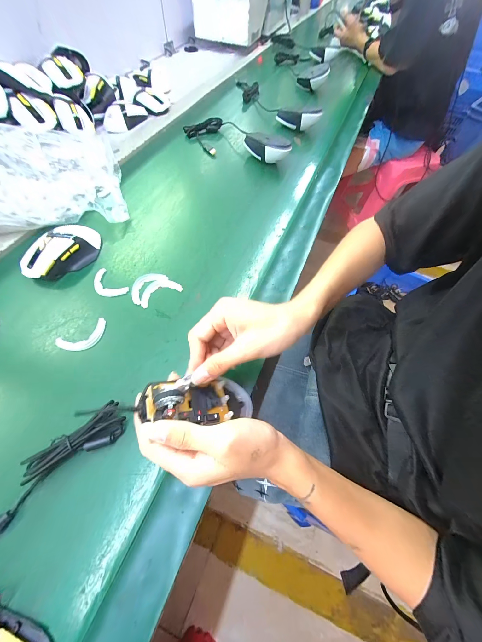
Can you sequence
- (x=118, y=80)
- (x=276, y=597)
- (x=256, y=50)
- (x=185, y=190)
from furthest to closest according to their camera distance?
1. (x=256, y=50)
2. (x=276, y=597)
3. (x=118, y=80)
4. (x=185, y=190)

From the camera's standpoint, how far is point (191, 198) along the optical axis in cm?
50.3

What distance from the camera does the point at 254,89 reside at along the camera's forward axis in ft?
2.303

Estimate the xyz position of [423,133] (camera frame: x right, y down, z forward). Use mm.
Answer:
(797, -814, 1014)

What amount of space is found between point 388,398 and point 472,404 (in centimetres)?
8.6

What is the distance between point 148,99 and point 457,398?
0.856 m

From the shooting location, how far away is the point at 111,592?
207mm

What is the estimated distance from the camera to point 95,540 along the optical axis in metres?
0.225

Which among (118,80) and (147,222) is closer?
(147,222)

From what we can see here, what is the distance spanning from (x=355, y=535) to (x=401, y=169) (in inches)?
53.71

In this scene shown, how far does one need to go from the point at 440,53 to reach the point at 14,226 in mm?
1358

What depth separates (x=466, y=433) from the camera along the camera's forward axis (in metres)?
0.198

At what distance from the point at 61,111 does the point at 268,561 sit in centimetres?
129.7

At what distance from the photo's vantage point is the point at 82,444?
0.817 ft

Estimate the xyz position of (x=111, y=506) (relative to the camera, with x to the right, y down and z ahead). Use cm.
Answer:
(-13.1, 18.8, 23.9)

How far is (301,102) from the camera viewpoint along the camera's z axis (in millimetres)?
729

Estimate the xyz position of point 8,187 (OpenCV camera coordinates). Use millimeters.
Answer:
(-388, -223, 400)

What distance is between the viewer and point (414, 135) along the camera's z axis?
1017mm

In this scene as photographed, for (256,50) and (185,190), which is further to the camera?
(256,50)

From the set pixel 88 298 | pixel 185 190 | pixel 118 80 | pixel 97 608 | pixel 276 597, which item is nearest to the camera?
pixel 97 608

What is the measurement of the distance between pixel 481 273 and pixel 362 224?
0.593 ft

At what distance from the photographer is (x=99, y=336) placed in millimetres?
322

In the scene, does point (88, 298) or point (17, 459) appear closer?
point (17, 459)
